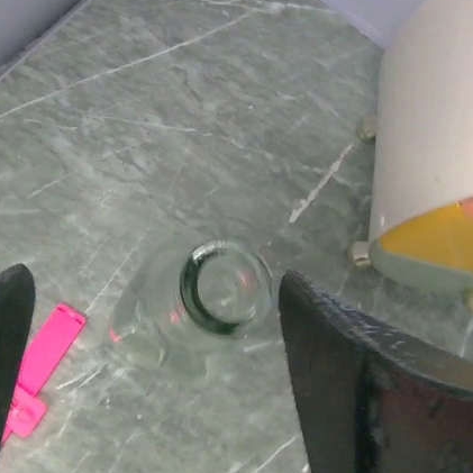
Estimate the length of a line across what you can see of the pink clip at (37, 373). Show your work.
True span ≈ 9.7 cm
Edge pixels: (11, 433), (68, 306)
Span in the image = √((68 − 11)² + (433 − 306)²) = 139 px
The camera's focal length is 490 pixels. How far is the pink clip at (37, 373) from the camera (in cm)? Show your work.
Depth = focal length × true span ÷ span in the image = 490 × 9.7 ÷ 139 = 34.2 cm
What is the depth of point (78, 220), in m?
0.403
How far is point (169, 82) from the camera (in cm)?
45.3
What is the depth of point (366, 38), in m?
0.503
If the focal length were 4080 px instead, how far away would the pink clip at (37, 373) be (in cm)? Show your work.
Depth = focal length × true span ÷ span in the image = 4080 × 9.7 ÷ 139 = 284.7 cm
